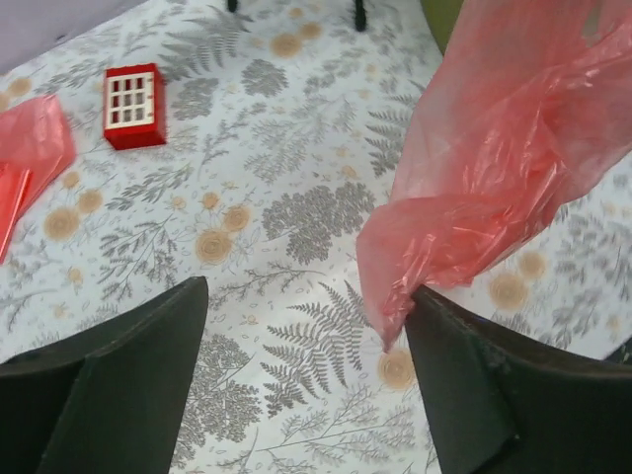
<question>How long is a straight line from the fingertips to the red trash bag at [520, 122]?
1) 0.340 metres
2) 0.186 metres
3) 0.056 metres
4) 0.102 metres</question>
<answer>4) 0.102 metres</answer>
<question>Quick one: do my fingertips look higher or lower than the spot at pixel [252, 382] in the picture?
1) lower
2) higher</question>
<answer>2) higher</answer>
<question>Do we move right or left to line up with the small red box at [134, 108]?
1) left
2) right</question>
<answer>1) left</answer>
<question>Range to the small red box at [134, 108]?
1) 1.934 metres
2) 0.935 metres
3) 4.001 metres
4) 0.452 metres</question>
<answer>4) 0.452 metres</answer>
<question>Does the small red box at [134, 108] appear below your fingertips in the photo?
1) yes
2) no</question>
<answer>2) no</answer>
